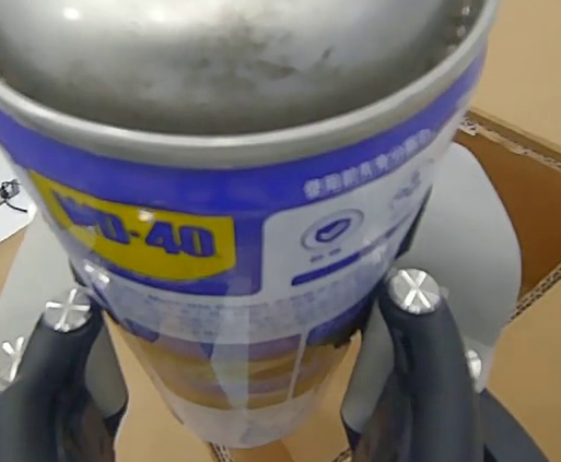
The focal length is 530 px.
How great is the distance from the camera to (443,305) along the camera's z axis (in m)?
0.089

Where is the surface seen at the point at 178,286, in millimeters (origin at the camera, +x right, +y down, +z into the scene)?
(-13, 7, 68)

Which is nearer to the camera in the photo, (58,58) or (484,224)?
(58,58)

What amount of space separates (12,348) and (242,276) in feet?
0.161

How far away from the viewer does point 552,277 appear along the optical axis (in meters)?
0.251

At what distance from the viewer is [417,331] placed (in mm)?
84

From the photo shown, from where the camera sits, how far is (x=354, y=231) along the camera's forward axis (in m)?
0.065

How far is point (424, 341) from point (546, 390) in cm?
14.0

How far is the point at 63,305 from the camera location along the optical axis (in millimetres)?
91

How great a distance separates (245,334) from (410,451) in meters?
0.027

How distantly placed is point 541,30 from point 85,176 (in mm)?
342

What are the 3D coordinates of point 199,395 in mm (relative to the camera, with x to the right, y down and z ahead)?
(-16, 33, 106)

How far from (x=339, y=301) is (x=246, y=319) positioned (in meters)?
0.015

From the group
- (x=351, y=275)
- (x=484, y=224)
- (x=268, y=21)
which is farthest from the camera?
(x=484, y=224)

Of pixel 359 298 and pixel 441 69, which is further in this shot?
pixel 359 298

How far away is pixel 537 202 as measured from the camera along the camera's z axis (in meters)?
0.320

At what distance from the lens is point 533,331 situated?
8.92 inches

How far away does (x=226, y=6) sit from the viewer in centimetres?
4.7

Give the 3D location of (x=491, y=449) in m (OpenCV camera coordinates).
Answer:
(0.031, 0.032, 0.080)

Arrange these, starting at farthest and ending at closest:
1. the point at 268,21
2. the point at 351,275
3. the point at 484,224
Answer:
the point at 484,224
the point at 351,275
the point at 268,21

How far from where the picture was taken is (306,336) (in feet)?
0.284

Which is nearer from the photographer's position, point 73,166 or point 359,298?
point 73,166

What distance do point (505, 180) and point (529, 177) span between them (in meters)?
0.027
